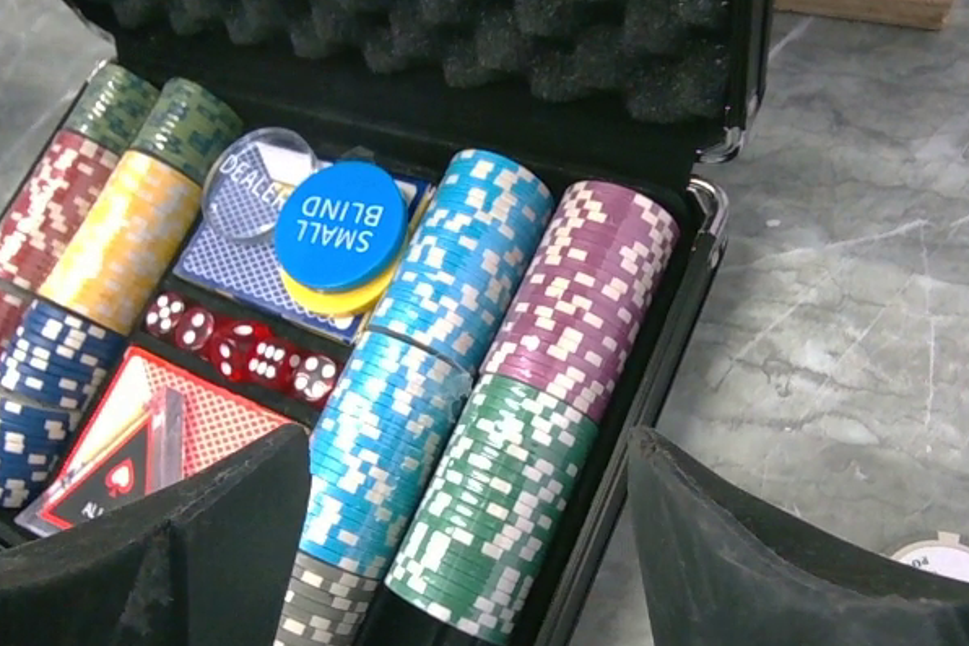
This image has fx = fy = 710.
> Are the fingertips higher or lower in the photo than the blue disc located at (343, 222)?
lower
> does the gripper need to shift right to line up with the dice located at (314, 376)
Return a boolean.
false
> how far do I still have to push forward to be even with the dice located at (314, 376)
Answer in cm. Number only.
7.0
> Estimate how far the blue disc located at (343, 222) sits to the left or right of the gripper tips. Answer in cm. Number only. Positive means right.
-4.7
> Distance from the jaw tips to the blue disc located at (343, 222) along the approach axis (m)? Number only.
0.113
